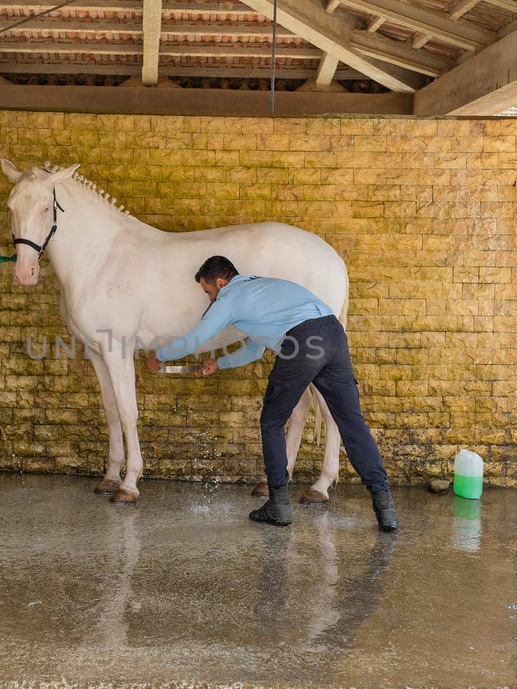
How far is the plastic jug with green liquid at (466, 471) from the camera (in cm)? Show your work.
Edges: (469, 450), (467, 499)
Physical span ≈ 31.6 cm
Span in pixels = √((469 − 467)² + (499 − 450)²) = 49 px
Focal length ≈ 910 px
Distance = focal length × physical span ÷ span in pixels = 910 × 31.6 ÷ 49 = 586.9 cm
